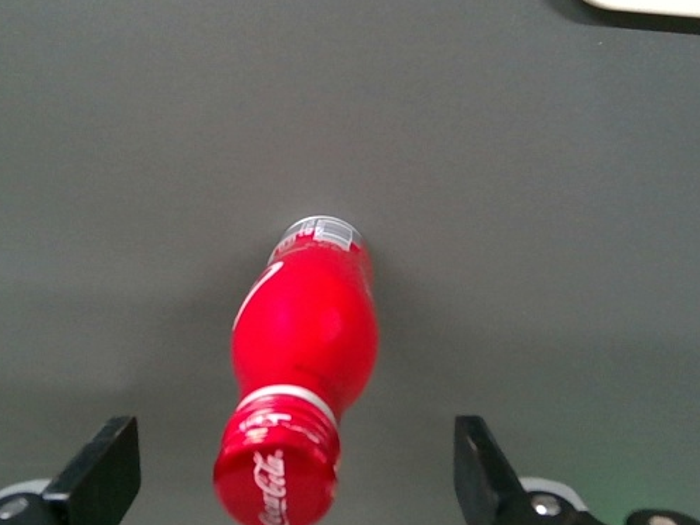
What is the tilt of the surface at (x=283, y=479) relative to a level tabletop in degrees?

0

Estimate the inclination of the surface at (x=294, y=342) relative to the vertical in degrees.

22

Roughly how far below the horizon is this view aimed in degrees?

75

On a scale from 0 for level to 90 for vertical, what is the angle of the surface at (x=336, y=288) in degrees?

80

